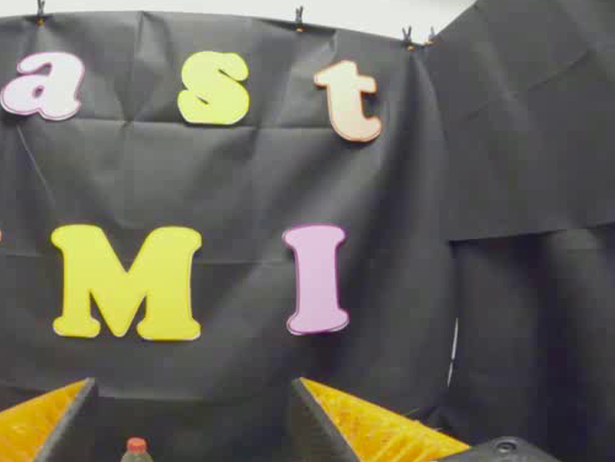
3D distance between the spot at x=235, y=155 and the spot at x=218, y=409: 74.4cm
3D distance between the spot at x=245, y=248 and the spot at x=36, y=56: 86.0cm
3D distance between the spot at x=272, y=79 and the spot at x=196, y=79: 22.2cm
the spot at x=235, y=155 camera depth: 99.5cm
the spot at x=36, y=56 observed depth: 81.2cm
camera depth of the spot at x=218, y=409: 87.6cm
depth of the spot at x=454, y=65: 107.0cm
